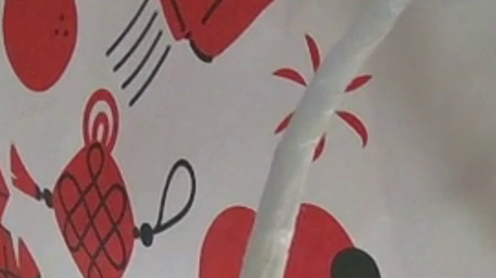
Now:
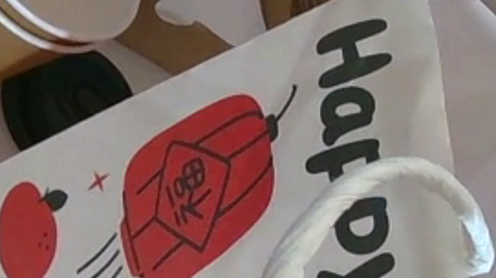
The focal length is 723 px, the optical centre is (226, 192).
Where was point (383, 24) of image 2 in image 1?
out of view
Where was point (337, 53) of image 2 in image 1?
out of view
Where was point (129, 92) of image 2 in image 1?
out of view
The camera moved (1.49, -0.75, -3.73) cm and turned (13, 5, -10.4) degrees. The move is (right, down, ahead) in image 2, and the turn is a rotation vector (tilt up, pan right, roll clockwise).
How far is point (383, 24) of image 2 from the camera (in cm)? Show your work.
Match in image 1: out of view, so can't triangulate
Estimated depth: about 16.8 cm
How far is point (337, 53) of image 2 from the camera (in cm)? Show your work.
Match in image 1: out of view, so can't triangulate
Estimated depth: about 17.2 cm
